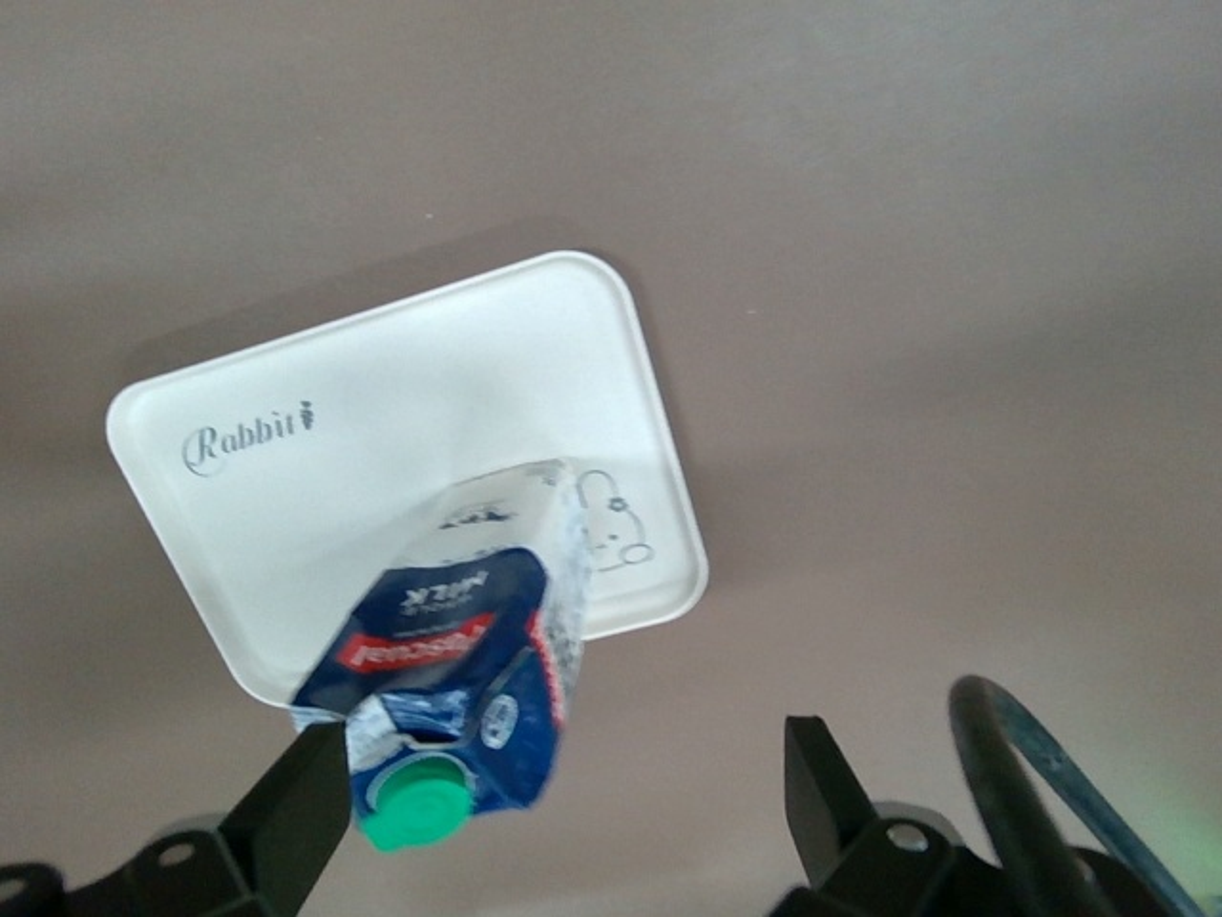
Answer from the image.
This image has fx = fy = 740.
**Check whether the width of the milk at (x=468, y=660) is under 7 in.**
Yes

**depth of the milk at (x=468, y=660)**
Roughly 25.0 cm.

